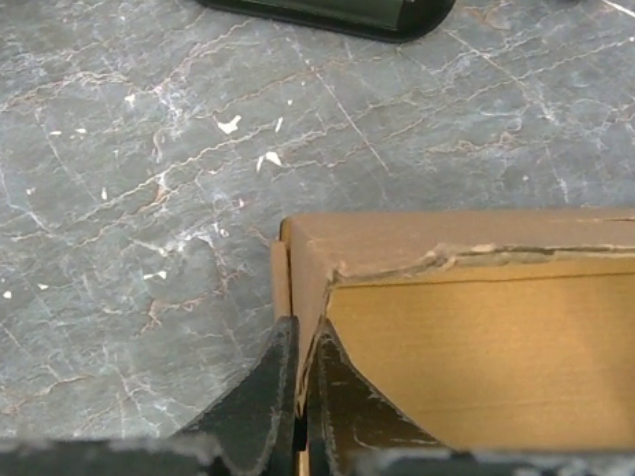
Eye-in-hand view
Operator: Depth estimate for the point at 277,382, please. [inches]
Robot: Somewhere near 3.9 in.
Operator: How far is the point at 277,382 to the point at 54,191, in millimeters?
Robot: Around 189 mm, point to point.
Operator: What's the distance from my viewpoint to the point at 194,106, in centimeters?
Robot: 27.3 cm or so.
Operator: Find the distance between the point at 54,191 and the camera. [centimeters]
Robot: 25.0 cm.
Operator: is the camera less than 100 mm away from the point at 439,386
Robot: Nope.
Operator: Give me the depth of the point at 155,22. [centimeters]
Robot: Somewhere near 28.4 cm.
